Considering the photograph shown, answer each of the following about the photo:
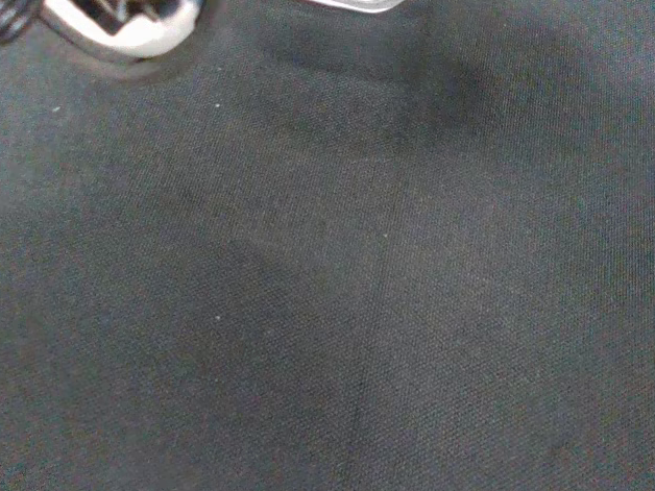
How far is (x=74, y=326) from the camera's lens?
0.141 meters

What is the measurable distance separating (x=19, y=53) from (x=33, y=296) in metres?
0.069

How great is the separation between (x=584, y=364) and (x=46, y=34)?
16.0cm

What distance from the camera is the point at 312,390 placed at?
139 millimetres

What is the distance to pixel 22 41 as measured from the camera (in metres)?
0.171

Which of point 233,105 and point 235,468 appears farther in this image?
point 233,105

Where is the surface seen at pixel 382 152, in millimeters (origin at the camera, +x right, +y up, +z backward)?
(14, 24, -165)

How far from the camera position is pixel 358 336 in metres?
0.144

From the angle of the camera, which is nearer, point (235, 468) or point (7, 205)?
point (235, 468)

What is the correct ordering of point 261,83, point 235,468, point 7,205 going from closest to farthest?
point 235,468, point 7,205, point 261,83

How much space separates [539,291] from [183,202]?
8.8 cm

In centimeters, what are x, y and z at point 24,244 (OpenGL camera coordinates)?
(-6.9, 0.0, -14.8)

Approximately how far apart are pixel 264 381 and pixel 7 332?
56 millimetres

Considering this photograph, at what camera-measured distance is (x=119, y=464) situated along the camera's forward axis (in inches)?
5.10

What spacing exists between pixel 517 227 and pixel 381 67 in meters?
0.058

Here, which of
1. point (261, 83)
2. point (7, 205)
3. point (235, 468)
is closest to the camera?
point (235, 468)

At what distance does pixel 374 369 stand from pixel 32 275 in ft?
0.261

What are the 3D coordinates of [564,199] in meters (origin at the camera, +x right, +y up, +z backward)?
(0.061, 0.012, -0.163)

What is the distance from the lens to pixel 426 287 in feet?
0.494

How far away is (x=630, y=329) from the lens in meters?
0.150

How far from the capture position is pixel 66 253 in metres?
0.148

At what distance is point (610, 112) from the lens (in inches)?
6.95
